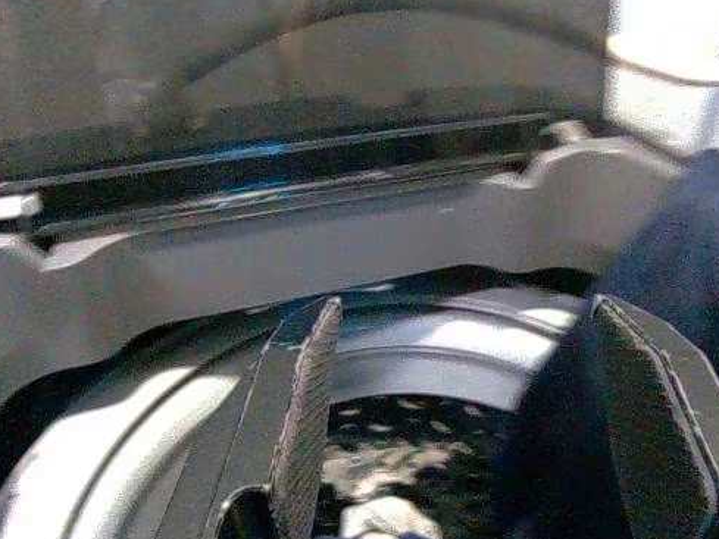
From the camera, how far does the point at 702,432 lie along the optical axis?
7.2cm

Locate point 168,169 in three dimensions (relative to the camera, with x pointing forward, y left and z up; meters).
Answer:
(0.319, 0.101, 0.053)

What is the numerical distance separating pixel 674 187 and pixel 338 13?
21.8 cm

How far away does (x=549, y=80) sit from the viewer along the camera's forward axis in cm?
37.2

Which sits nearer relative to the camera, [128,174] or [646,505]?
[646,505]

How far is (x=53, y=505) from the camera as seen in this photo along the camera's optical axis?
1.101ft

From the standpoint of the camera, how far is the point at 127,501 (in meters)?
0.359

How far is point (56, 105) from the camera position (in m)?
0.301

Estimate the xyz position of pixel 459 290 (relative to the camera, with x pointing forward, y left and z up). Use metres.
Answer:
(0.460, -0.078, -0.016)

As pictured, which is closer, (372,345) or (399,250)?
(399,250)

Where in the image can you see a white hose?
(680,60)

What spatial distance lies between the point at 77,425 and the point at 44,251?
0.123 meters

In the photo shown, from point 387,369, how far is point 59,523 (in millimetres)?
261

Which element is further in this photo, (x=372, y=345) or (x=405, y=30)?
(x=372, y=345)

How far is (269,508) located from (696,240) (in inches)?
12.75

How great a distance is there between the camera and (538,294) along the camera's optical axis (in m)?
0.455

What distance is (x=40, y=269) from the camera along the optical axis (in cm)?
28.6

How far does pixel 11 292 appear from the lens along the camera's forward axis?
0.279m
